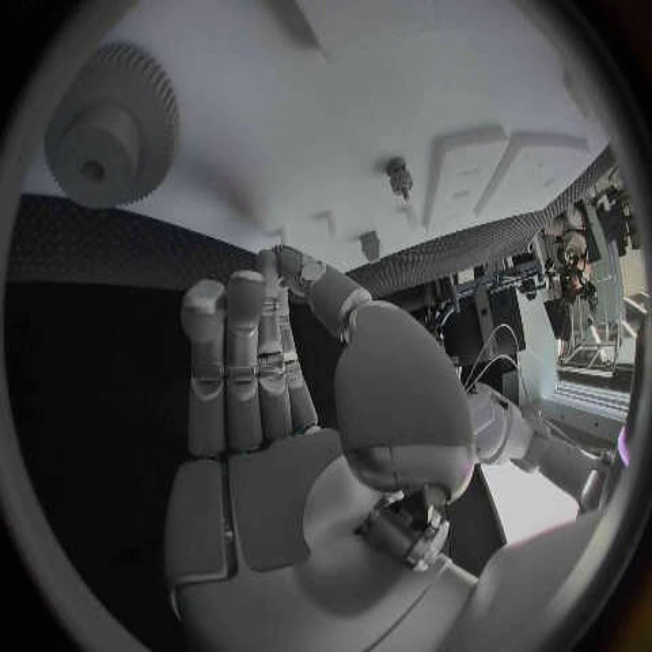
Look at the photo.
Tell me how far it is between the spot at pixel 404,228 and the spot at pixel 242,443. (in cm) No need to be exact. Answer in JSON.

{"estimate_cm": 21}

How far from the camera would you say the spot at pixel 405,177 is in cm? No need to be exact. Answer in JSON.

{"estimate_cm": 9}

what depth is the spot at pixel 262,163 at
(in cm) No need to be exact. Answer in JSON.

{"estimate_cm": 8}

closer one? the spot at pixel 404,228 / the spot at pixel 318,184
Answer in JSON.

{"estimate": "spot at pixel 318,184"}

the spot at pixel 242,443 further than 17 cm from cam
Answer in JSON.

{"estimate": false}

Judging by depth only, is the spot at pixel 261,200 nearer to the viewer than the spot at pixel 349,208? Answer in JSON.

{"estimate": true}

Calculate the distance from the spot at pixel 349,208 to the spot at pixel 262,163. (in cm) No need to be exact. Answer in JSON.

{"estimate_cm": 8}

